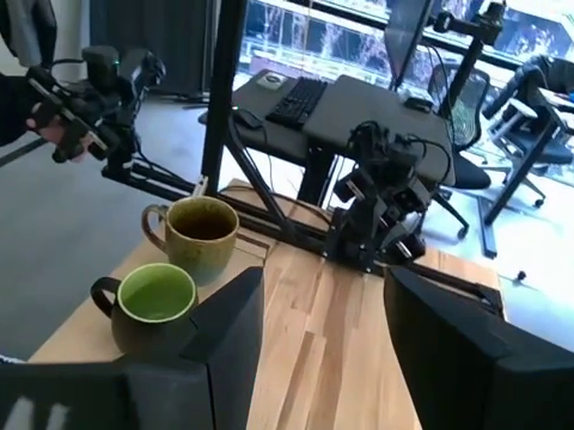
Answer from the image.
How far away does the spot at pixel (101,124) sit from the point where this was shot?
around 76.5cm
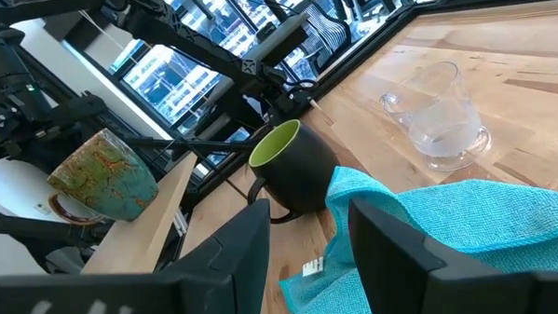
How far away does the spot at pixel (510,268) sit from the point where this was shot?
around 18.3cm
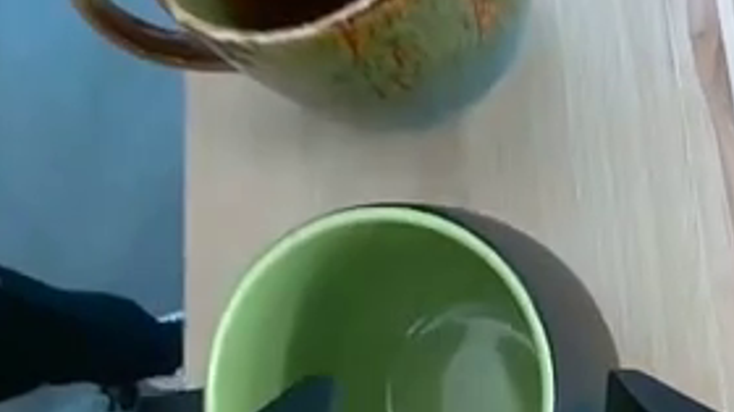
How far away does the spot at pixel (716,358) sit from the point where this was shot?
around 26.4cm
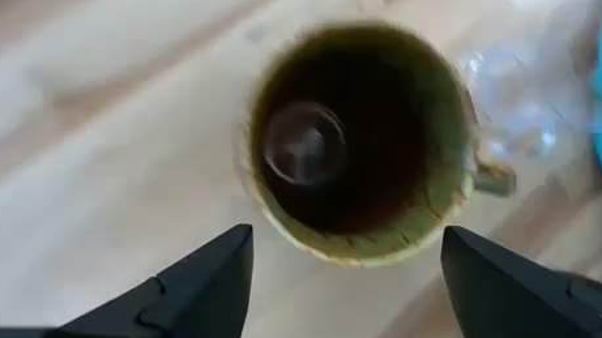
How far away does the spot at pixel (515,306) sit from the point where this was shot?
around 7.1cm
